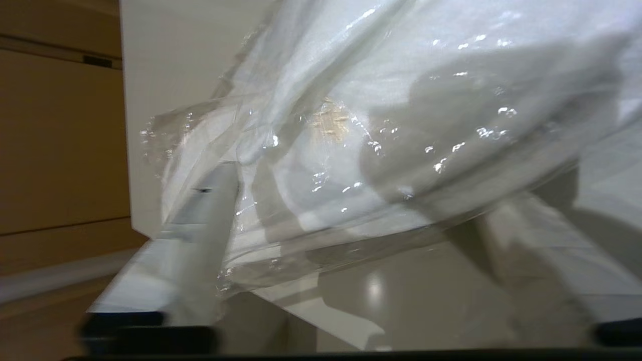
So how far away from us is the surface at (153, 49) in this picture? 277 millimeters
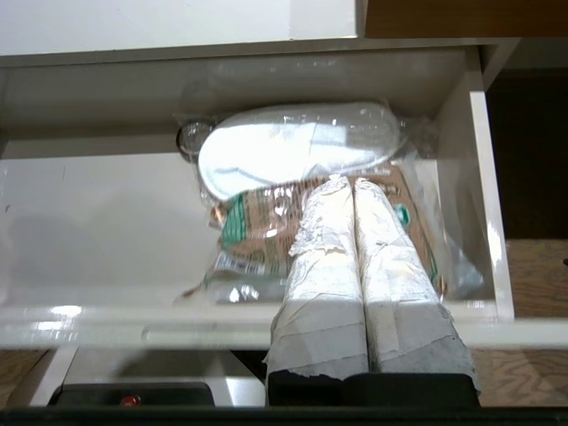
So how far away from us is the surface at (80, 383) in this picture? 648 millimeters
